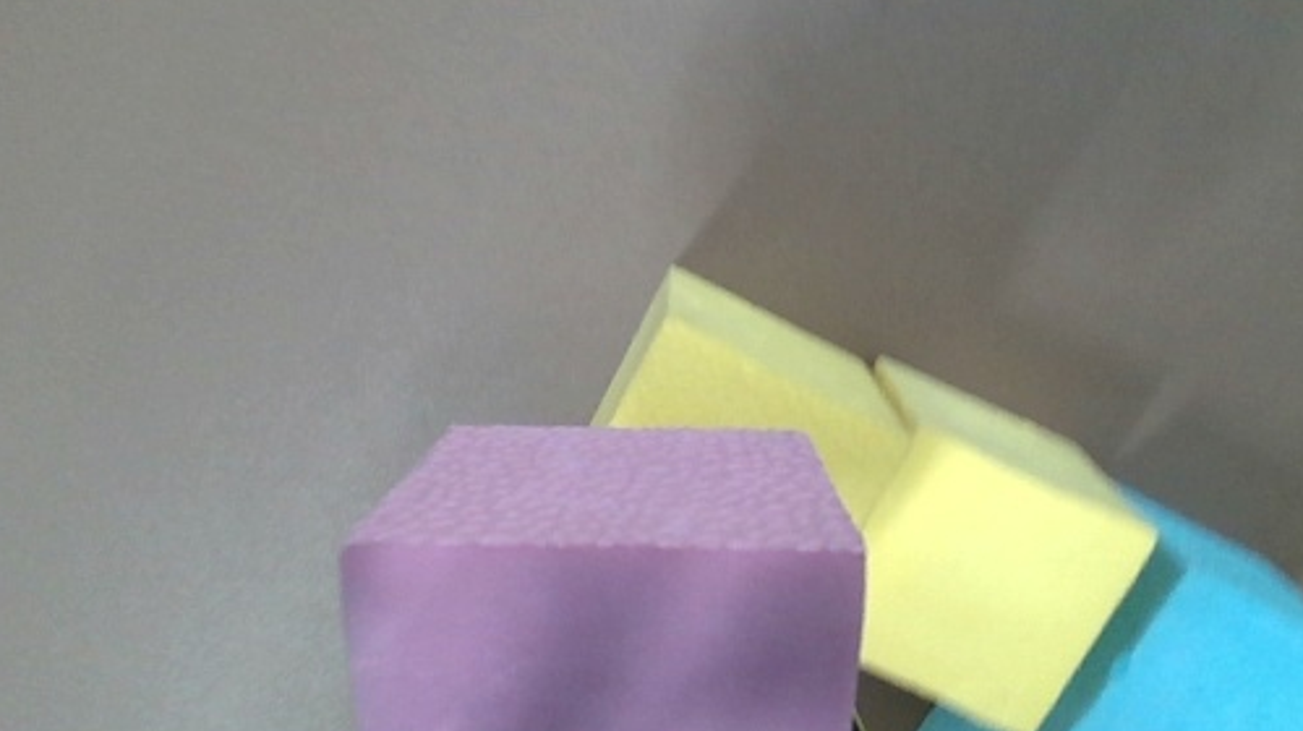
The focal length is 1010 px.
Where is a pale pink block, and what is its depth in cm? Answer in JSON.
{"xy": [607, 617], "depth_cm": 11.5}
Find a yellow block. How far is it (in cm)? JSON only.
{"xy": [1006, 549], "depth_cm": 22.2}
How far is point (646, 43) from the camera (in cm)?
25.6
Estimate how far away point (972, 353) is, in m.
0.276
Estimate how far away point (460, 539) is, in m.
0.114
